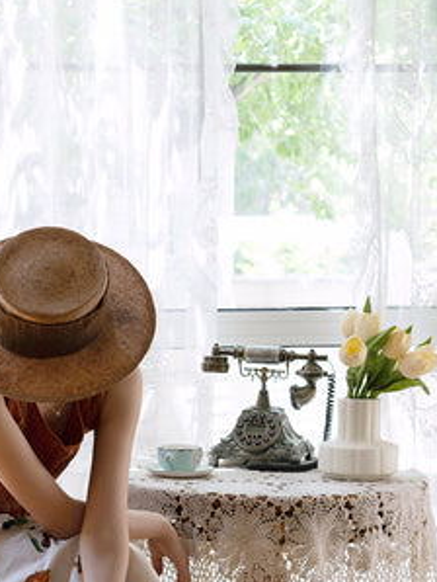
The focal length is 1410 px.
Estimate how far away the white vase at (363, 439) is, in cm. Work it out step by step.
Edges: (359, 398), (359, 481)
Physical size parallel to the image plane ≈ 15.0 cm
Apparent size = 481 - 398 = 83 px
Depth = focal length × physical size / apparent size = 1410 × 15.0 / 83 = 254.8 cm
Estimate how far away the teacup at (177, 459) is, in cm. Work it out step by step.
Edges: (157, 457), (202, 460)
Physical size parallel to the image plane ≈ 8.2 cm
Apparent size = √((202 - 157)² + (460 - 457)²) = 45 px
Depth = focal length × physical size / apparent size = 1410 × 8.2 / 45 = 256.9 cm
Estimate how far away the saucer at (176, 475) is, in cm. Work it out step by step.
Edges: (149, 474), (212, 474)
Physical size parallel to the image plane ≈ 11.4 cm
Apparent size = 212 - 149 = 63 px
Depth = focal length × physical size / apparent size = 1410 × 11.4 / 63 = 255.1 cm
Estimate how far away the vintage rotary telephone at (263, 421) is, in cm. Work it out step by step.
Edges: (203, 371), (333, 371)
Physical size parallel to the image plane ≈ 24.5 cm
Apparent size = 333 - 203 = 130 px
Depth = focal length × physical size / apparent size = 1410 × 24.5 / 130 = 265.7 cm
